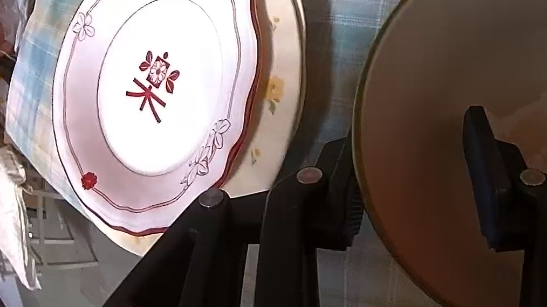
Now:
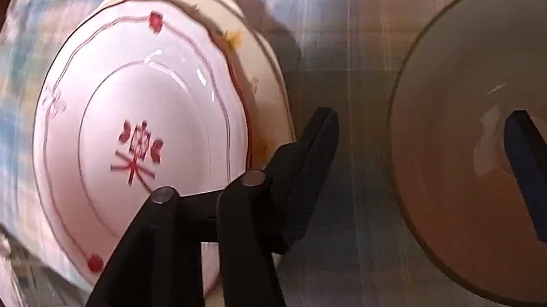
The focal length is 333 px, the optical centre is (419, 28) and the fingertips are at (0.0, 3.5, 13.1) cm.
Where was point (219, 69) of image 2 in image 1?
[242, 6]
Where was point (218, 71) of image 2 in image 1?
[241, 8]
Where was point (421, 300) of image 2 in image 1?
[405, 282]
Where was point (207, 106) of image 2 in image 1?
[226, 41]
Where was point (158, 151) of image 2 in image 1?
[173, 81]
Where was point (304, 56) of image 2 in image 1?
[334, 9]
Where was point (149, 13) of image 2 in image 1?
out of view
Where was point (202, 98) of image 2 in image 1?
[222, 33]
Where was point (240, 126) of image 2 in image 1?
[251, 59]
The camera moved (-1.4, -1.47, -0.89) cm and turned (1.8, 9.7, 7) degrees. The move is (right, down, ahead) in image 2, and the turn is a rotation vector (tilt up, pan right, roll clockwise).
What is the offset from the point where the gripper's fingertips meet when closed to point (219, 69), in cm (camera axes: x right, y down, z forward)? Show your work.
Same point in image 1: (242, 6)
Lens distortion: too large to triangulate
Depth ≈ 13.7 cm
Right of the camera ≈ -9.5 cm
Down from the camera ≈ 2.0 cm
From the fingertips = (right, down, depth) - fingertips = (-9.5, 2.0, 13.7) - (0.0, 3.5, 13.1) = (-9.5, -1.5, 0.6) cm
Would closing now pinch that exact spot? no
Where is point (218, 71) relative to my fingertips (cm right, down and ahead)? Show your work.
Same point in image 1: (241, 8)
Lens distortion: too large to triangulate
Depth ≈ 13.6 cm
Right of the camera ≈ -9.5 cm
Down from the camera ≈ 2.1 cm
From the fingertips = (right, down, depth) - fingertips = (-9.5, 2.1, 13.6) - (0.0, 3.5, 13.1) = (-9.5, -1.4, 0.5) cm
Would closing now pinch that exact spot? no
